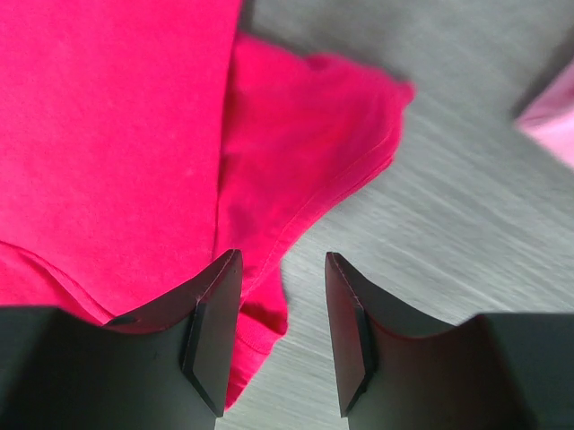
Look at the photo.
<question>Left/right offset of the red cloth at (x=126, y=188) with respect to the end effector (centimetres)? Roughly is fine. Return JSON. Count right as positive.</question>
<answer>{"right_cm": -7}</answer>
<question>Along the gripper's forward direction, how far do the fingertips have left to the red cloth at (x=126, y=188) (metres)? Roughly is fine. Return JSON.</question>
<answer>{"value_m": 0.03}</answer>
